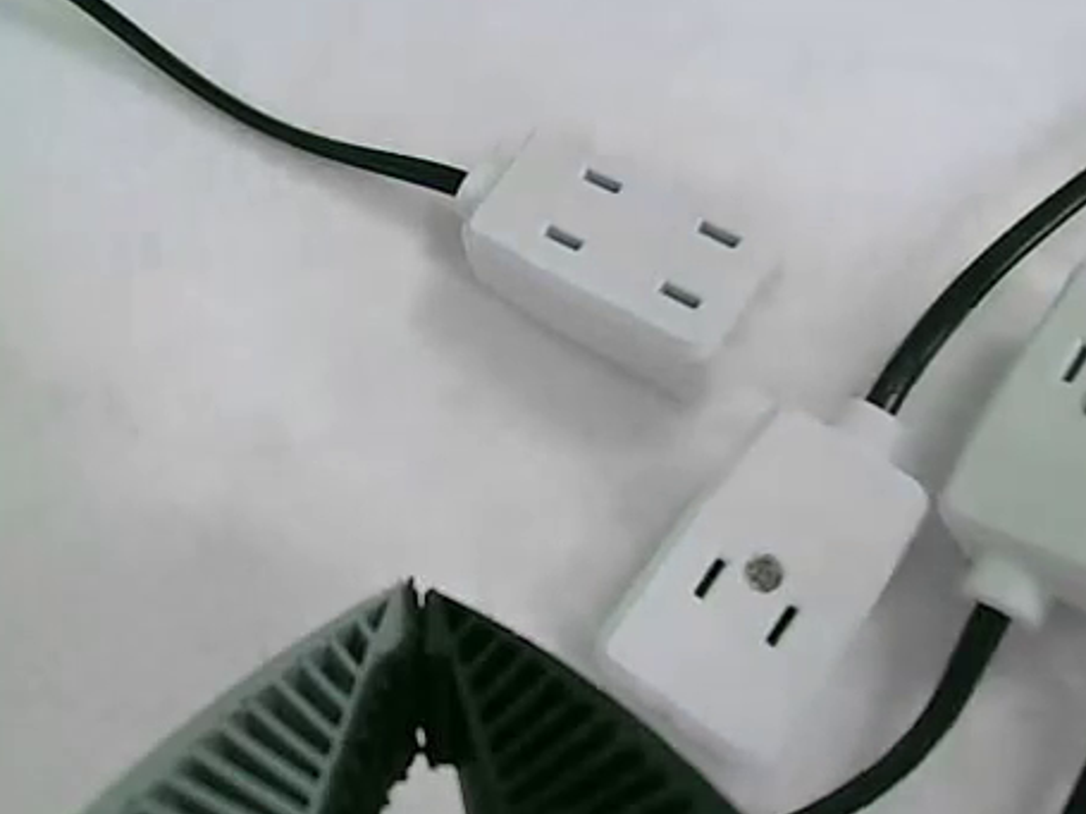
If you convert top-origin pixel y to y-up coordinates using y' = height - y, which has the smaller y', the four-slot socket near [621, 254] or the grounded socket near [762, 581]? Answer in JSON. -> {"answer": "the grounded socket"}
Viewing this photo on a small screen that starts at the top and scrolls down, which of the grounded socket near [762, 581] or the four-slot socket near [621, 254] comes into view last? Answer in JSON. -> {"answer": "the grounded socket"}
